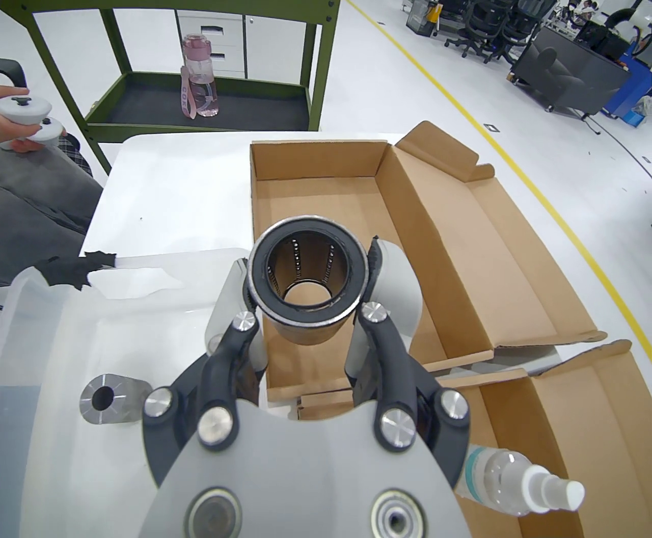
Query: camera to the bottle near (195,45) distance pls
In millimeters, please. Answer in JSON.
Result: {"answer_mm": 632}
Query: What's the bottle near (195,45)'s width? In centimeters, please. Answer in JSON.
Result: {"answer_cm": 7.2}
